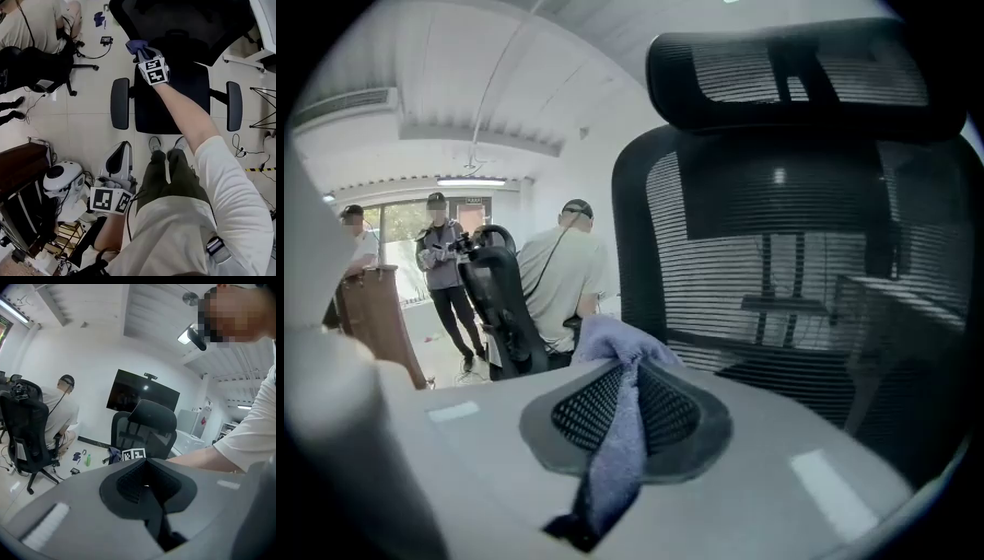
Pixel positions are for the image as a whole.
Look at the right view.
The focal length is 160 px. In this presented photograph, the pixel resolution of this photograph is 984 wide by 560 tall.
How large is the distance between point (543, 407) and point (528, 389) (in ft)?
0.048

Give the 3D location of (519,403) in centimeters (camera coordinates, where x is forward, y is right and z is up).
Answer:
(4.5, -4.3, -4.8)

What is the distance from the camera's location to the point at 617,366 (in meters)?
0.097

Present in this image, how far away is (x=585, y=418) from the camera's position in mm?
65

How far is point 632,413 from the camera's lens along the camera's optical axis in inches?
3.55

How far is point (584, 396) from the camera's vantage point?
0.066m

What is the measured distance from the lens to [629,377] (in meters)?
0.100

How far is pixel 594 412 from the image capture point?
7.2cm

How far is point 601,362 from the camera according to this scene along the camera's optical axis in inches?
3.81

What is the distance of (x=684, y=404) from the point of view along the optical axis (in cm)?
5.9

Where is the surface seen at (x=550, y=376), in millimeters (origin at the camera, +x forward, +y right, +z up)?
(70, -42, -51)
